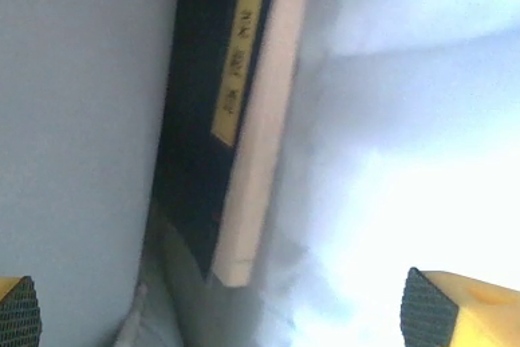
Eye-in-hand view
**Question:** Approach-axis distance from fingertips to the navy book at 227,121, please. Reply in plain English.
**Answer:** Only counting the approach direction, the navy book at 227,121 is forward of the fingertip plane by 6.6 in.

